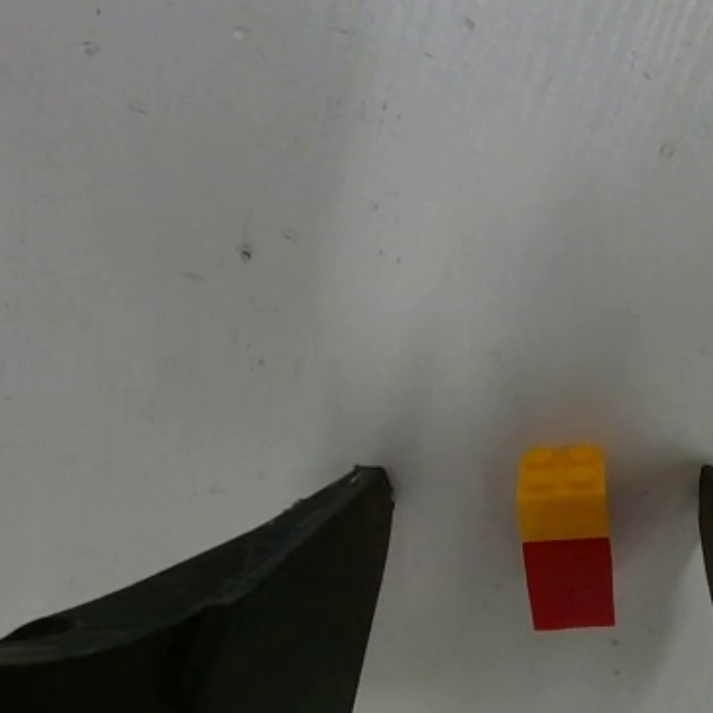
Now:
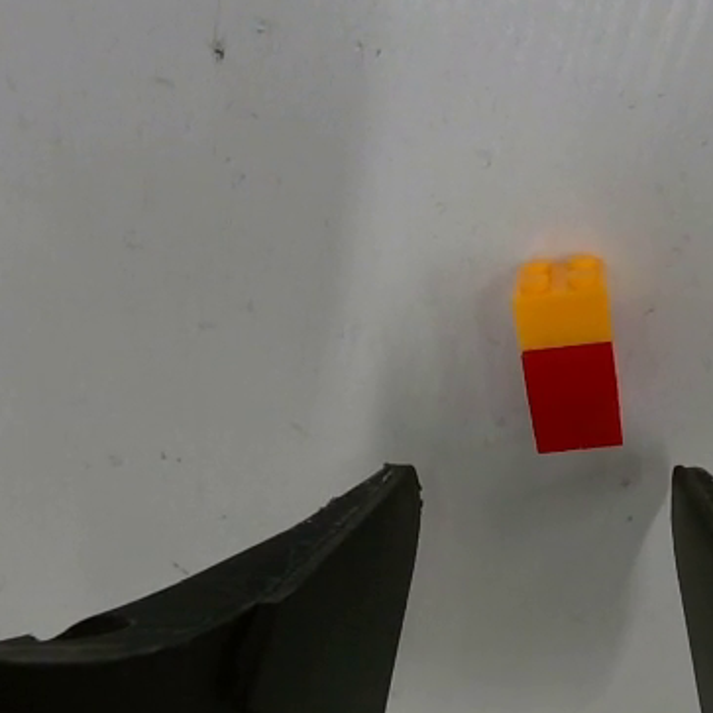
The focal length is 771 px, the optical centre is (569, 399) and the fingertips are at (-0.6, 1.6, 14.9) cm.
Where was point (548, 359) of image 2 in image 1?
[549, 550]
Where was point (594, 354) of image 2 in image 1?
[593, 547]
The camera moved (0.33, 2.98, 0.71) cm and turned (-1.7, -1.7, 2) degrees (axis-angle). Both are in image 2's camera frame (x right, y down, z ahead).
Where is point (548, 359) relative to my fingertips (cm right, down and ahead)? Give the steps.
Same point in image 1: (549, 550)
Lens distortion: small
With the camera's turn undone = (549, 550) rotated by (1.7, 1.7, -2) degrees = (577, 527)
Shift in y = 527 - 359 = 168 px
Pixels from centre = 527 - 399 = 128 px
Depth = (focal length * move down - pixels from centre * move ahead) / shift = (771 * 2.98 - 128 * 0.71) / 168 = (2297.58 - 90.88) / 168 = 2206.7 / 168 = 13.1 cm
Right of the camera = (x - centre x) * depth / focal length = (548 - 569) * 13.1 / 771 = -0.4 cm
Down from the camera = (y - centre y) * depth / focal length = (359 - 399) * 13.1 / 771 = -0.7 cm
From the fingertips = (right, down, depth) - fingertips = (-0.4, -0.7, 13.1) - (-0.6, 1.6, 14.9) = (0.2, -2.3, -1.8) cm
If I closed now, would that point be between the fingertips? no
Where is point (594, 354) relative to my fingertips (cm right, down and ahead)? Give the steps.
Same point in image 1: (593, 547)
Lens distortion: small
With the camera's turn undone = (593, 547) rotated by (1.7, 1.7, -2) degrees = (620, 522)
Shift in y = 522 - 354 = 168 px
Pixels from centre = 522 - 399 = 123 px
Depth = (focal length * move down - pixels from centre * move ahead) / shift = (771 * 2.98 - 123 * 0.71) / 168 = (2297.58 - 87.33) / 168 = 2210.25 / 168 = 13.2 cm
Right of the camera = (x - centre x) * depth / focal length = (594 - 569) * 13.2 / 771 = 0.4 cm
Down from the camera = (y - centre y) * depth / focal length = (354 - 399) * 13.2 / 771 = -0.8 cm
From the fingertips = (right, down, depth) - fingertips = (0.4, -0.8, 13.2) - (-0.6, 1.6, 14.9) = (1.0, -2.4, -1.7) cm
If I closed now, would that point be between the fingertips? no
